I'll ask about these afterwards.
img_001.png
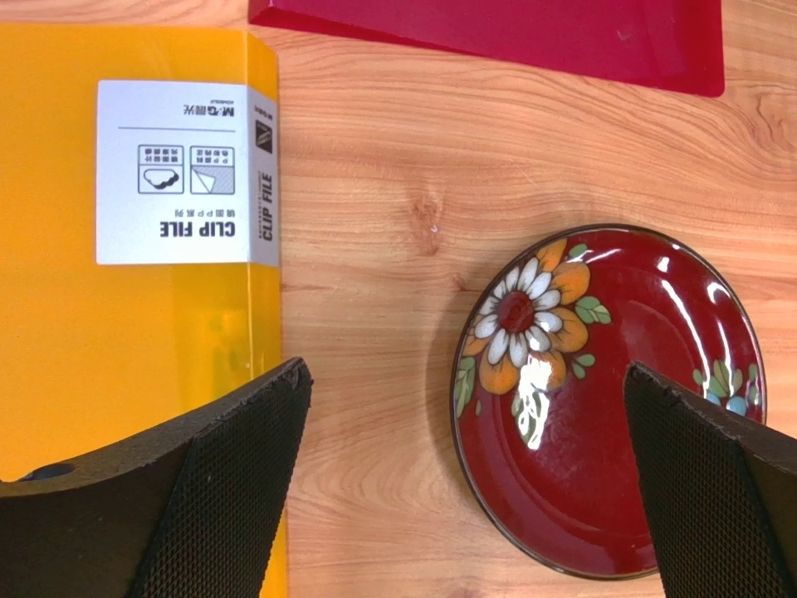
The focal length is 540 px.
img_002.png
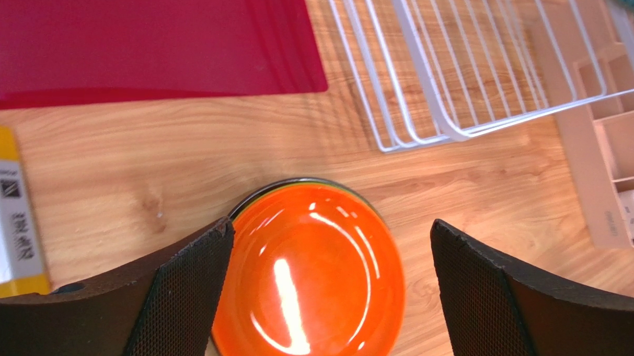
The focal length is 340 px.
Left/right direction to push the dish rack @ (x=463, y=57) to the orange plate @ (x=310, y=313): left.
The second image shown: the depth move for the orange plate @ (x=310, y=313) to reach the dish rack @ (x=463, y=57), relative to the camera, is farther
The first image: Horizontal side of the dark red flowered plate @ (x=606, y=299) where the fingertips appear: left
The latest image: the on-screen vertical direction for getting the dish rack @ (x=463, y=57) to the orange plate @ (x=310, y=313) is down
